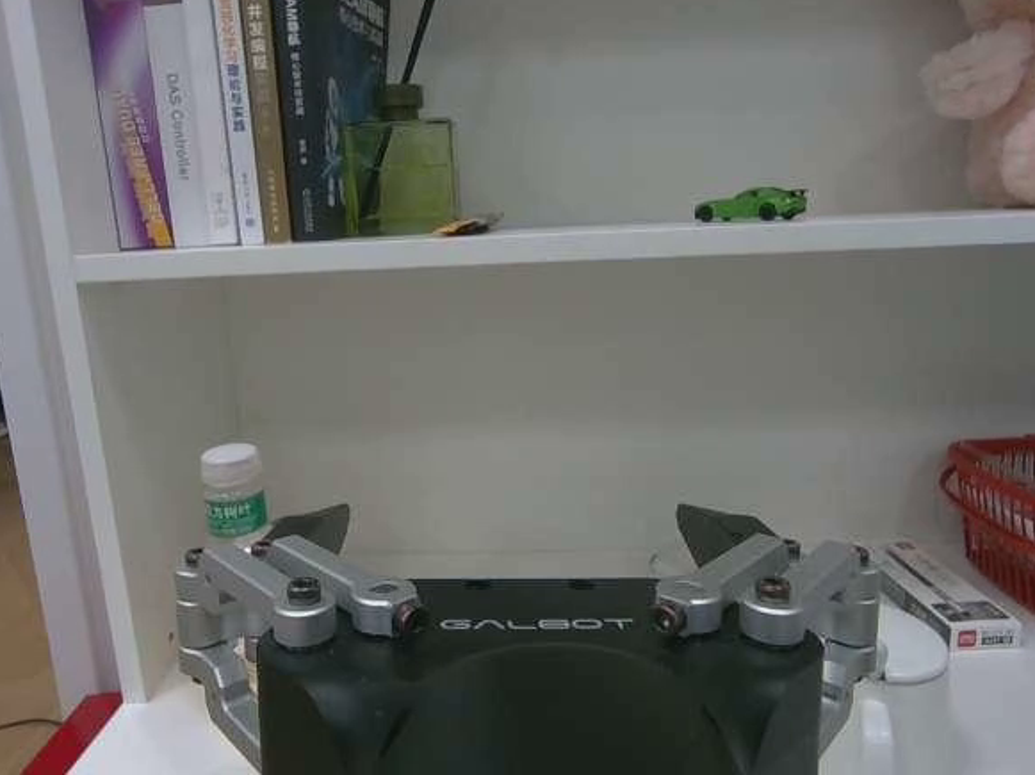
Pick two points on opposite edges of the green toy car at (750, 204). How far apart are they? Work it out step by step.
Physical size ≈ 8.1 cm
Endpoints: (695, 207), (807, 201)
Size in the image = √((807 − 695)² + (207 − 201)²) = 112 px
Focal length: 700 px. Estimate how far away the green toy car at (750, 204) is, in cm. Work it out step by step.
Distance from the camera = focal length × physical size / size in the image = 700 × 8.1 / 112 = 50.6 cm
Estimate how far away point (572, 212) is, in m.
0.68
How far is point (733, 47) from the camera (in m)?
0.65
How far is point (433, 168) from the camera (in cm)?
55.7
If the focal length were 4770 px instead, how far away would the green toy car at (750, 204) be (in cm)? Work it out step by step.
Distance from the camera = focal length × physical size / size in the image = 4770 × 8.1 / 112 = 345.0 cm
